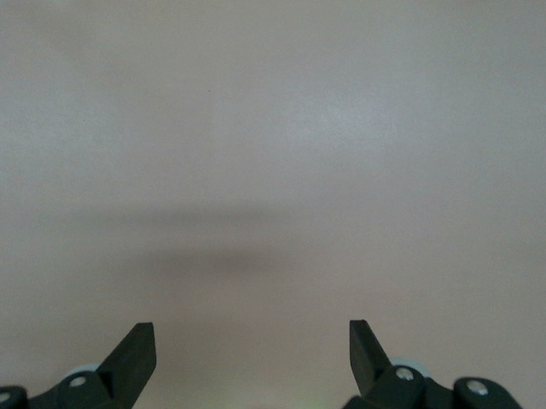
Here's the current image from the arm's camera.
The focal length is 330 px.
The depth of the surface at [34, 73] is 59.8 cm.
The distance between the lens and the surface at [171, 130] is 61.1 cm.
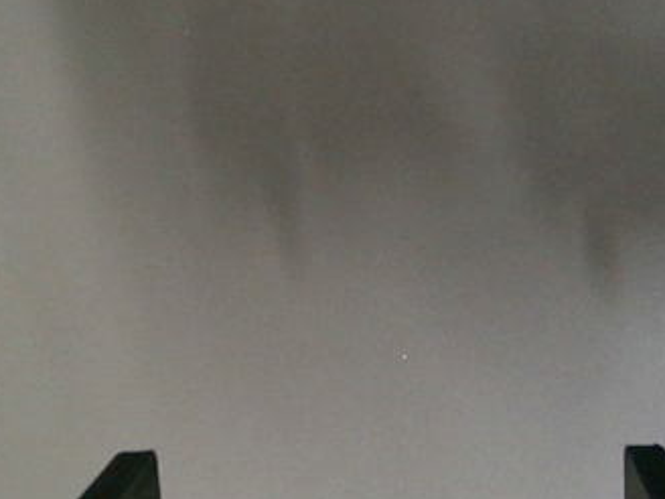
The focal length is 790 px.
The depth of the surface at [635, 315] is 20.8 cm.
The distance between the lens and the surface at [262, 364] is 26.3 cm.
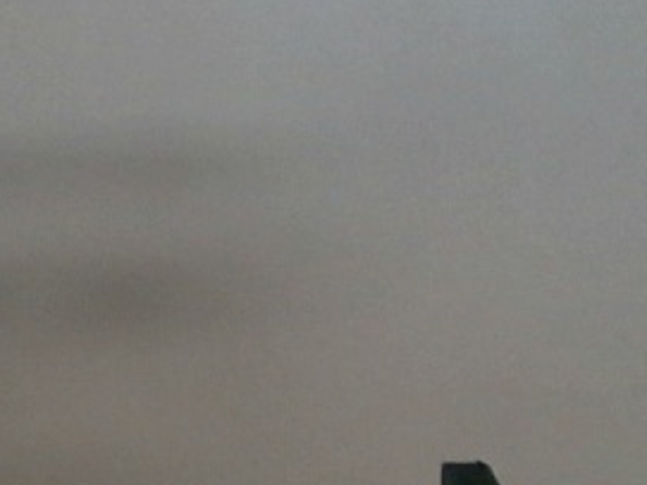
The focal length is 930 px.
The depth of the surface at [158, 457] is 66.1 cm.
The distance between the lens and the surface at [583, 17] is 60.2 cm.
